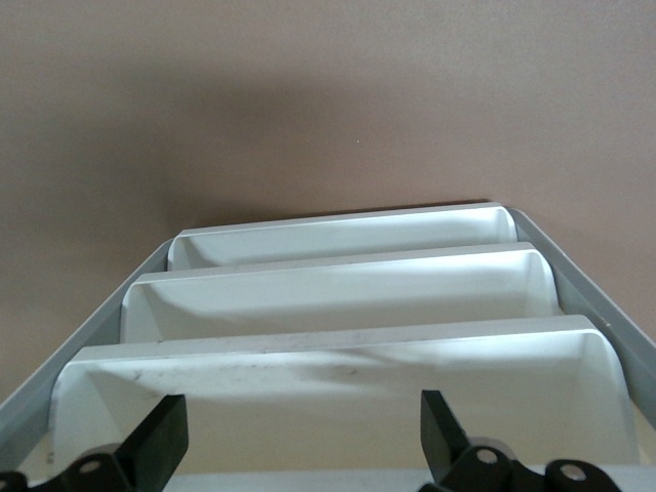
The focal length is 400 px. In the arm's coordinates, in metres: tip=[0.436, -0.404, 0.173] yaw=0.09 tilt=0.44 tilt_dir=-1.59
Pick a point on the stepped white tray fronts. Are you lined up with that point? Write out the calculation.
Stepped white tray fronts: at (338, 282)
Going straight down, the gripper lands at: (311, 357)
Offset right in the image ≈ 0.011 m
Offset up in the image ≈ -0.003 m
Image right, in the arm's axes = (cos(yaw), sin(yaw)) = (cos(0.09), sin(0.09)) = (0.996, 0.090)
Image up, in the arm's axes = (-sin(yaw), cos(yaw)) = (-0.090, 0.996)
Move = offset right × image right + offset up × image up = 0.011 × (0.996, 0.090) + (-0.003) × (-0.090, 0.996) = (0.011, -0.002) m
Goal = tip + move = (0.436, -0.404) + (0.011, -0.002) = (0.447, -0.406) m
Length of the move = √(0.011² + (-0.002)²) = 0.011 m
Lined up (within 0.02 m)? 0.011 < 0.02, so yes
